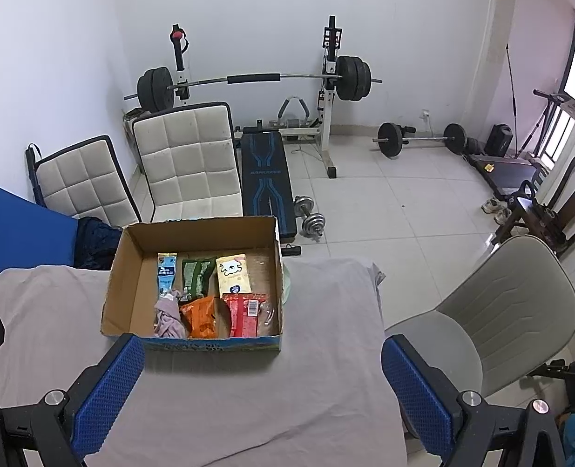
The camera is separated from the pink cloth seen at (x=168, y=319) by 489 millimeters.
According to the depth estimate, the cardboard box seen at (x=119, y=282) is 507 millimeters from the camera.
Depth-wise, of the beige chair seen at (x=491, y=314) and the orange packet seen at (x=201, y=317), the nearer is the orange packet.
